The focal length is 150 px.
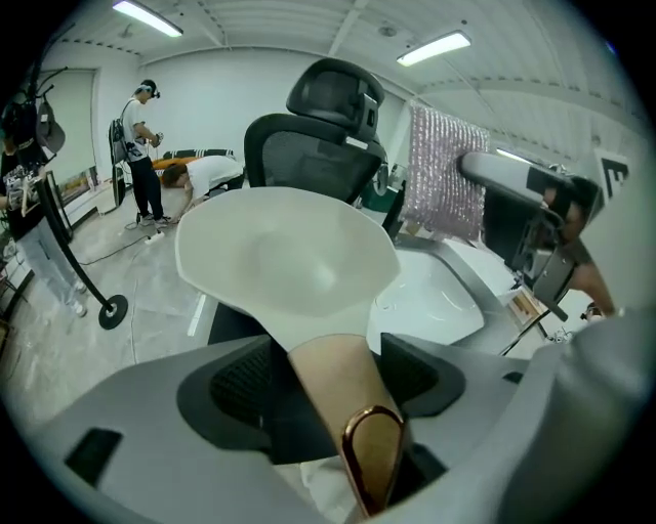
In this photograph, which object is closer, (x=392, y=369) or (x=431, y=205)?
(x=392, y=369)

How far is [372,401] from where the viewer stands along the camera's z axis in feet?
0.208

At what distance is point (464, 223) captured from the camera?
4.32 inches

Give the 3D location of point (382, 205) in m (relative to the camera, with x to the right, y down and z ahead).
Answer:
(1.214, -1.222, 3.145)

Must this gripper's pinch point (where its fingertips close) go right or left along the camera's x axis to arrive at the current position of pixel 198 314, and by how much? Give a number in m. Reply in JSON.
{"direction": "left", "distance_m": 0.931}

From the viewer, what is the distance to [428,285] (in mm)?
399

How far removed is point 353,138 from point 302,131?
0.131 m

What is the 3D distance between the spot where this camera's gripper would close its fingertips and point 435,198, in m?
0.143

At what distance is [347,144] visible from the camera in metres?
0.342

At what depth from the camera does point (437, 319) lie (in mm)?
314

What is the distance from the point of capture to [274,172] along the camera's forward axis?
1.138 ft

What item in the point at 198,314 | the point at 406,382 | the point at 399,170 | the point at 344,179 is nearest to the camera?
the point at 406,382

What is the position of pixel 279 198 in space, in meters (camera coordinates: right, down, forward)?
(-0.096, -0.127, 0.290)

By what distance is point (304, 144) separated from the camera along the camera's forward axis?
31.9 centimetres

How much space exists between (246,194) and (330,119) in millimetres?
272

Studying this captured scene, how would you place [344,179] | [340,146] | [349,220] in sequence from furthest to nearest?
[344,179], [340,146], [349,220]

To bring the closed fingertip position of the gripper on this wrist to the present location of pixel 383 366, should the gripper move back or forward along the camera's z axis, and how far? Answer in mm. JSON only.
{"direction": "back", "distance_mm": 34}

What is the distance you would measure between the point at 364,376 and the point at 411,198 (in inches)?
5.66

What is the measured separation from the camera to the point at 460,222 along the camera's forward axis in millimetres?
111

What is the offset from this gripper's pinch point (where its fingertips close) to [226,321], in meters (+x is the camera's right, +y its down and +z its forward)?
(-0.132, 0.022, 0.053)

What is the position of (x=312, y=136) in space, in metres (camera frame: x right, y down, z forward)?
(-0.035, -0.295, 0.305)

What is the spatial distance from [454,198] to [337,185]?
478 millimetres

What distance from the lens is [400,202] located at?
393 millimetres

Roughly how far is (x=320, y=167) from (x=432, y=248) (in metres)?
0.496

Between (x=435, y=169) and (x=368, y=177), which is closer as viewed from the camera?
(x=435, y=169)

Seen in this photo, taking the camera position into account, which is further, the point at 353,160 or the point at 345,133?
the point at 353,160

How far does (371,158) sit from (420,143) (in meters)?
0.461
